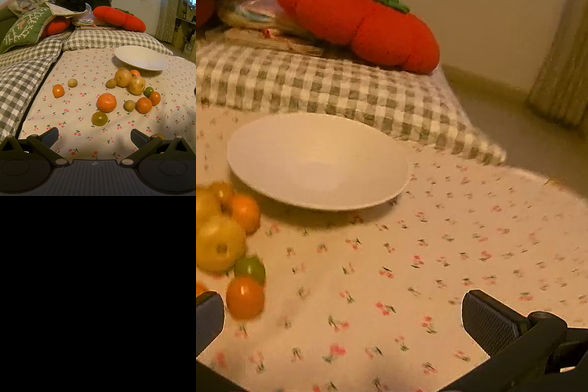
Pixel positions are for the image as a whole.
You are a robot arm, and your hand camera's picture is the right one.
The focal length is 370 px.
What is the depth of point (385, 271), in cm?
34.4
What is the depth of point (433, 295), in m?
0.329
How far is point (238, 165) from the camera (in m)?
0.376
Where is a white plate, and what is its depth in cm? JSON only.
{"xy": [316, 159], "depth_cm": 46.3}
